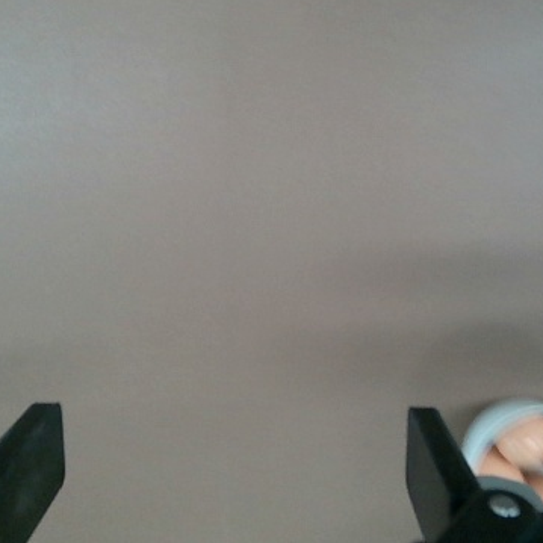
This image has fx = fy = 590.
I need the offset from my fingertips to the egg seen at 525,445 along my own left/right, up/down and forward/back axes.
19.7 centimetres right, 14.9 centimetres down, 25.2 centimetres forward

